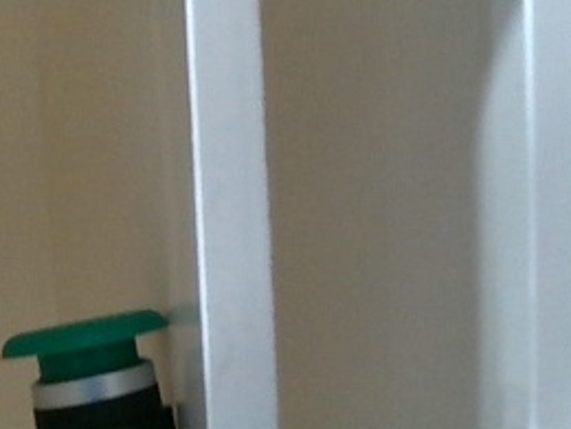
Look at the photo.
Which one's nearer, the point at (372, 390) or the point at (501, 381)? -> The point at (501, 381)
Which is at a greater distance from the camera, the point at (286, 16) or the point at (536, 353)? -> The point at (286, 16)
Where along the depth axis is the point at (121, 414), counting from the camera, in centimeters? -> 18.3 cm
Find the depth of the green-capped button @ (88, 348). [centimeters] -> 18.4 cm
Find the distance between the green-capped button @ (88, 348) and the point at (139, 1). [centimeters] -> 8.2 cm
Can you estimate how far the point at (372, 390) is from the point at (501, 381), in centimeters? -> 6.8 cm
